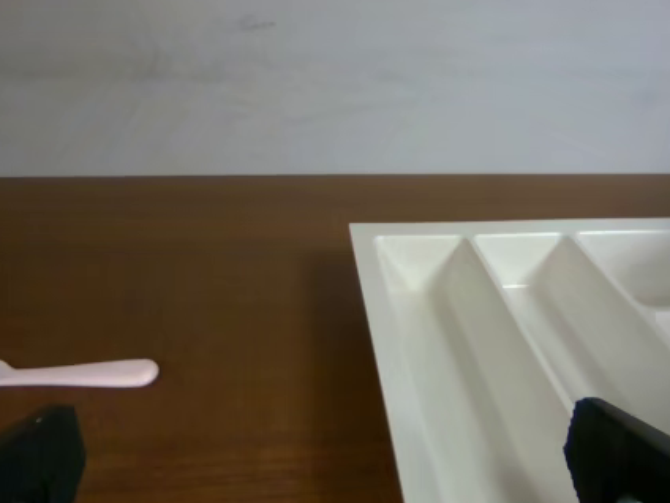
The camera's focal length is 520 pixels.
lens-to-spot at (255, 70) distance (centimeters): 54.8
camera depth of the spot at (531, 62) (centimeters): 56.3
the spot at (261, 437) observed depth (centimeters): 29.8
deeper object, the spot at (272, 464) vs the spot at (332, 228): spot at (332, 228)
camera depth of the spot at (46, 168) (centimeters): 58.4
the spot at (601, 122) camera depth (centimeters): 60.2
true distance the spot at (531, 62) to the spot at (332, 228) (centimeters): 29.3
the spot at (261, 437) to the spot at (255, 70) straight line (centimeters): 39.5
